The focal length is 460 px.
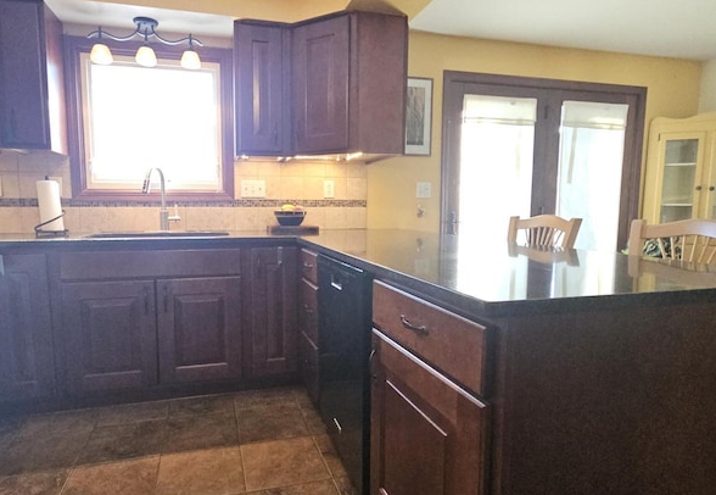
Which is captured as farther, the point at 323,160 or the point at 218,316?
the point at 323,160

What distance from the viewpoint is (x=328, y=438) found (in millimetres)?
2009

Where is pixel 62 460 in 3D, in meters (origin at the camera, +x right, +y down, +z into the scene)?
(-1.18, 0.85, 1.83)

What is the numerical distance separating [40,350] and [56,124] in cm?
119

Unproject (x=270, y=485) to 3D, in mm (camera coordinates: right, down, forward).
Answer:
(-318, 870, 1680)

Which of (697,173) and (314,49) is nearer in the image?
(314,49)

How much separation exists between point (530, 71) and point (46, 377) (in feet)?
11.9

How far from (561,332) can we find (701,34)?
11.7 feet

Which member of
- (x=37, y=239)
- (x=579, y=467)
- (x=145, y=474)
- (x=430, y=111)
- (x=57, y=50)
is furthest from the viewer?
(x=430, y=111)

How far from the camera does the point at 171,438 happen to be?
6.58ft

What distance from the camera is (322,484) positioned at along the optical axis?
168 cm

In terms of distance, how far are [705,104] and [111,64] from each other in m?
4.46

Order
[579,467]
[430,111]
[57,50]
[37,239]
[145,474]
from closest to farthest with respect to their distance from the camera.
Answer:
[579,467], [145,474], [37,239], [57,50], [430,111]

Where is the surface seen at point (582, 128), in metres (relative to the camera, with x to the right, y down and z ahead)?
(1.77, -0.93, 3.65)

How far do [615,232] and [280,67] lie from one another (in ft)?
9.71

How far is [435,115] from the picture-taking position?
3.34m

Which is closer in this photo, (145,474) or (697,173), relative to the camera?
(145,474)

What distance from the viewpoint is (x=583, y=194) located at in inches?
147

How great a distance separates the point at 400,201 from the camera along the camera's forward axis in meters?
3.28

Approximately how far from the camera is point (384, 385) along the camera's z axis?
4.32 feet

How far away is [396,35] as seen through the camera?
2.56 metres

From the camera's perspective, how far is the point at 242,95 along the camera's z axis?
8.62 ft

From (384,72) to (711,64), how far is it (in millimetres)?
3065
